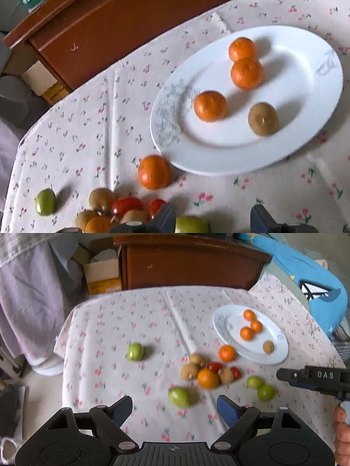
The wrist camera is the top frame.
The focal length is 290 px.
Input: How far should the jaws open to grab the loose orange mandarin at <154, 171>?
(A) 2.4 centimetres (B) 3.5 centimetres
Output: (B) 3.5 centimetres
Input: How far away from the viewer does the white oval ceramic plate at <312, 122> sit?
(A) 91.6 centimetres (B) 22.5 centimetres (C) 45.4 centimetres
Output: (B) 22.5 centimetres
